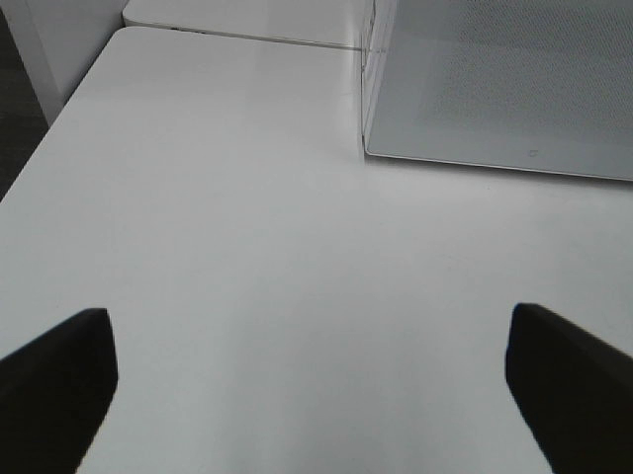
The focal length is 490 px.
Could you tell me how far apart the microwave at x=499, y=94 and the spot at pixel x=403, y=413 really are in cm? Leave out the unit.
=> 29.5
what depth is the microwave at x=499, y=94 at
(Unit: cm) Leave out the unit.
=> 45.5
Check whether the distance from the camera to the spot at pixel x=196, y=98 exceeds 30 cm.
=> Yes
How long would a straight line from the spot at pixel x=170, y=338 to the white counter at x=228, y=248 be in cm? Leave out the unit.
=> 9.7
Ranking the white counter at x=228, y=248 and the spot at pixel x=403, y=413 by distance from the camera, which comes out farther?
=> white counter at x=228, y=248
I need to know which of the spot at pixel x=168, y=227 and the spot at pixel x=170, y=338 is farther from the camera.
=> spot at pixel x=168, y=227
